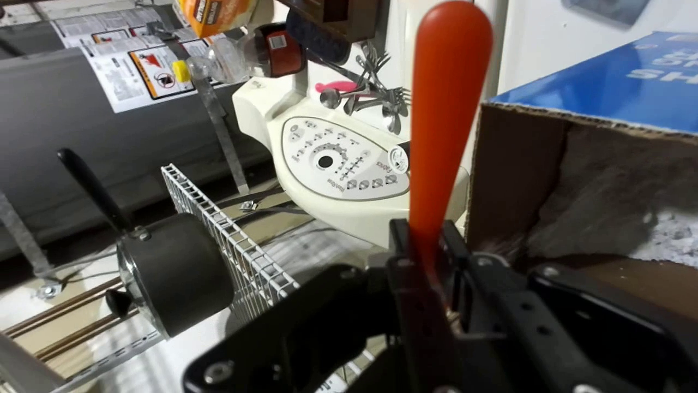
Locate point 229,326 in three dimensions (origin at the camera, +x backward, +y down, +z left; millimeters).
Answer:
(-853, 271, 262)

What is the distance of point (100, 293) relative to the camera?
3.129 feet

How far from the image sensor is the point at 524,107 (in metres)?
0.209

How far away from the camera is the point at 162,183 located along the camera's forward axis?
3.692 feet

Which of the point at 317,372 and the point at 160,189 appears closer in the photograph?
the point at 317,372

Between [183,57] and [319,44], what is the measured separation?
0.581 metres

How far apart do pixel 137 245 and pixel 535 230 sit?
1.793 ft

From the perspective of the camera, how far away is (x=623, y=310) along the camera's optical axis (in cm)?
10.4

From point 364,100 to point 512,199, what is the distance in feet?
1.488

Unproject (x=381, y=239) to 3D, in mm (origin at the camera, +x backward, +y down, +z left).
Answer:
(-640, 64, -47)

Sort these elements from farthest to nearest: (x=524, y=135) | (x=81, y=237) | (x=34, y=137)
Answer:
(x=81, y=237), (x=34, y=137), (x=524, y=135)

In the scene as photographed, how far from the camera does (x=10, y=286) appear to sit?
995mm

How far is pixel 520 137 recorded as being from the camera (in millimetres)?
269

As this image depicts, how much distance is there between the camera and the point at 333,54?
0.699 m

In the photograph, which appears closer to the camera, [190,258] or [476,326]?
[476,326]

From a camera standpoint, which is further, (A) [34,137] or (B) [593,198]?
(A) [34,137]

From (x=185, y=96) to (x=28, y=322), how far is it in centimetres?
64.4

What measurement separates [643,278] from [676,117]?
0.197 meters

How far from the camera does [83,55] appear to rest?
102.2 cm

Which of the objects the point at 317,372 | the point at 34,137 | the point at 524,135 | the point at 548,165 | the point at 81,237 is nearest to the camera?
the point at 317,372

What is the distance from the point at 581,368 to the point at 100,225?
4.000 feet

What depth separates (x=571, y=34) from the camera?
1.336 feet

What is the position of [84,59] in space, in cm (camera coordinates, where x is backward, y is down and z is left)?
(-101.7, -35.5, 67.9)
